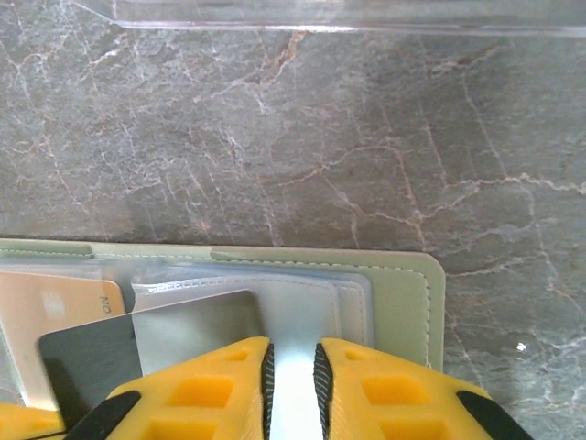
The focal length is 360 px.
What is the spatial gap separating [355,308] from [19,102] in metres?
0.113

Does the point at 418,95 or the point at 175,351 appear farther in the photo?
the point at 175,351

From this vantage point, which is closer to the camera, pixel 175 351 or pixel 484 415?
pixel 484 415

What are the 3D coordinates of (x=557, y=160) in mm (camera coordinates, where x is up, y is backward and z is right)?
(11, -67, 49)

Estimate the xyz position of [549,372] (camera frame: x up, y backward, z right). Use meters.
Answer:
(-0.035, -0.080, 0.057)

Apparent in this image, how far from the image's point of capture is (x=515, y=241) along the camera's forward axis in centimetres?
7.4

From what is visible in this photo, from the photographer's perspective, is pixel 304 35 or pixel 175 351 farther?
pixel 175 351

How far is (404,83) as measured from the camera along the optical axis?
0.234 feet

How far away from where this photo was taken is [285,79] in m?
0.078

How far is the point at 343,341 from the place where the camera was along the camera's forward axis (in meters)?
0.084

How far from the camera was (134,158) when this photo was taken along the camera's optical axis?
9.8cm

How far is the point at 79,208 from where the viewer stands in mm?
111

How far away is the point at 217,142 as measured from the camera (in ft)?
0.290

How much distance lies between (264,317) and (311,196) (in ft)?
0.112

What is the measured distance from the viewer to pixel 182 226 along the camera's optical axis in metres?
0.100

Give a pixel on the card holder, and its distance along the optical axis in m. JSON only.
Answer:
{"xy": [403, 293], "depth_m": 0.084}

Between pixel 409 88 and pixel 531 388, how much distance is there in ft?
0.242

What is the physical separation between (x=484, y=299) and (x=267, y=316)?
5.2cm
